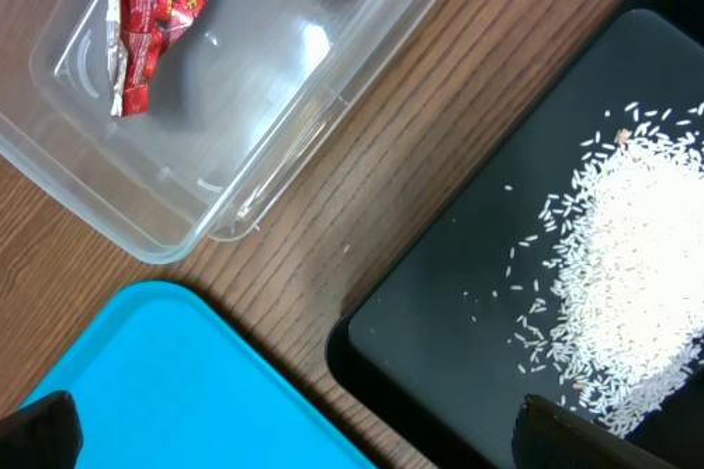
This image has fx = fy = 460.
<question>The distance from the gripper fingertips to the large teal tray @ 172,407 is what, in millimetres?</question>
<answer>257 mm</answer>
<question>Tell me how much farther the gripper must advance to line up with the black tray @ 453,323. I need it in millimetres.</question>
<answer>165 mm</answer>
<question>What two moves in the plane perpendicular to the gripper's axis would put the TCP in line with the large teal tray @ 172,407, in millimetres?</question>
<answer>left: 88 mm; down: 165 mm</answer>
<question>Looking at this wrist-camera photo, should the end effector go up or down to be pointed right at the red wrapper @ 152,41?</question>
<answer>up</answer>
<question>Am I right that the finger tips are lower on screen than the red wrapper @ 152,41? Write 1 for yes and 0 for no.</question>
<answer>1</answer>
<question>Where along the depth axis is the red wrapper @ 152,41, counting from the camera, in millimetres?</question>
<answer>258 mm</answer>
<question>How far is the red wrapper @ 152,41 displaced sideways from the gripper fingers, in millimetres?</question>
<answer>left: 82 mm</answer>
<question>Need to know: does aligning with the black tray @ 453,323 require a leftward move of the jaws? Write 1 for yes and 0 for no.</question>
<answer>0</answer>
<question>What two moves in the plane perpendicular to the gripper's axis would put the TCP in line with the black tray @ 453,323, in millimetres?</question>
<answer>right: 97 mm; down: 86 mm</answer>
